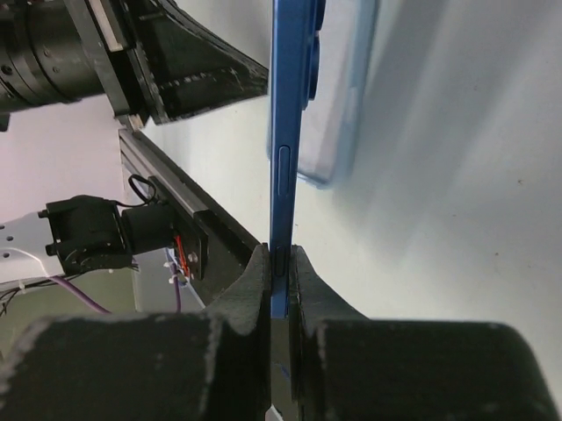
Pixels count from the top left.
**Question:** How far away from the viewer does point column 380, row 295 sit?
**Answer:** approximately 0.206 m

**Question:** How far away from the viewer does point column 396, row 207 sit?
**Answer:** approximately 0.185 m

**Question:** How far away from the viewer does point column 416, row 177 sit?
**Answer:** approximately 0.171 m

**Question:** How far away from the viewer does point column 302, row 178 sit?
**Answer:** approximately 0.241 m

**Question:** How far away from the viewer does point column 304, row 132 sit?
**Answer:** approximately 0.234 m

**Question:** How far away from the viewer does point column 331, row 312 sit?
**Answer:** approximately 0.078 m

